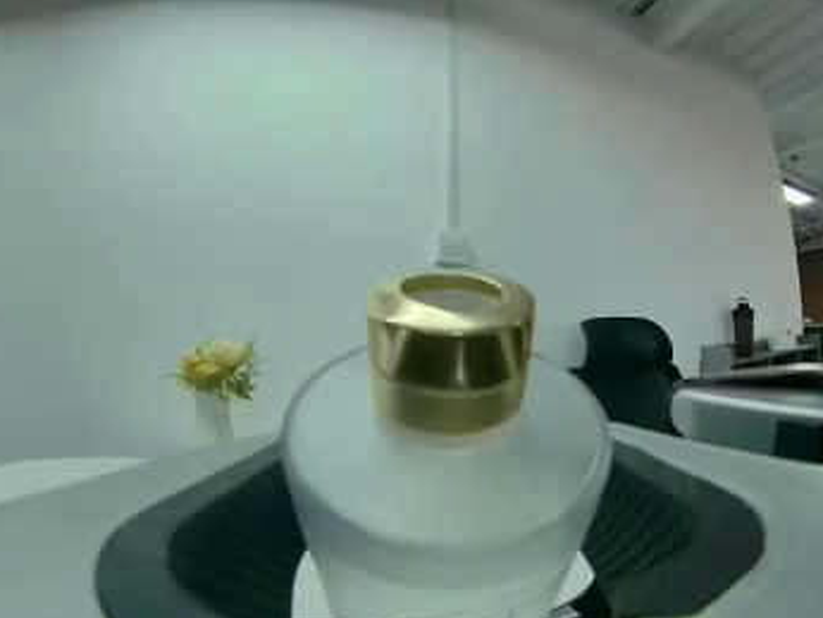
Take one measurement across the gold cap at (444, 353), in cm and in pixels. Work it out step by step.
Real size ≈ 2.9 cm
Opposite edges: (368, 353), (530, 353)
Apparent size = 530 - 368 = 162 px
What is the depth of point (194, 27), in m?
0.824
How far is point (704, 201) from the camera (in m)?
1.247
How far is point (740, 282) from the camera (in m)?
1.234
